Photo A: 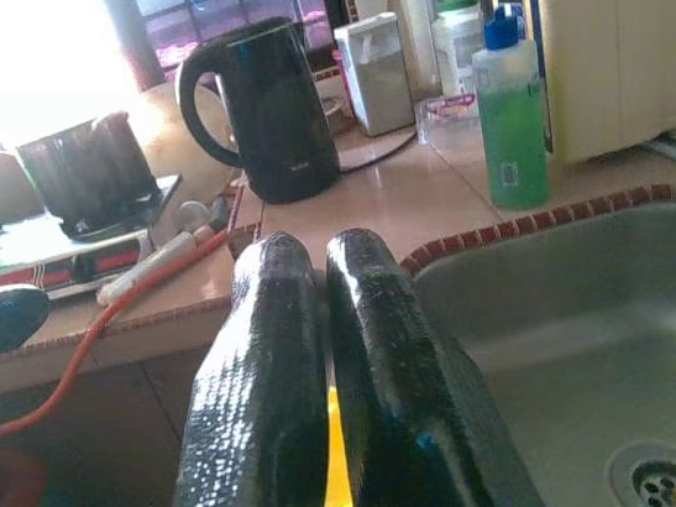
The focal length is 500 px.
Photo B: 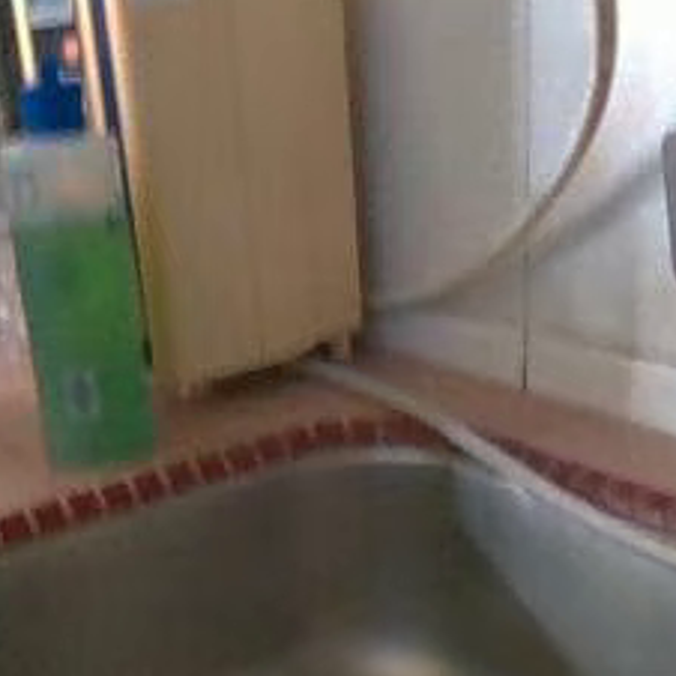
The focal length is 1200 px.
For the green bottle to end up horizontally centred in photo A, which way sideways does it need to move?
left

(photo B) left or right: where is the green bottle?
left

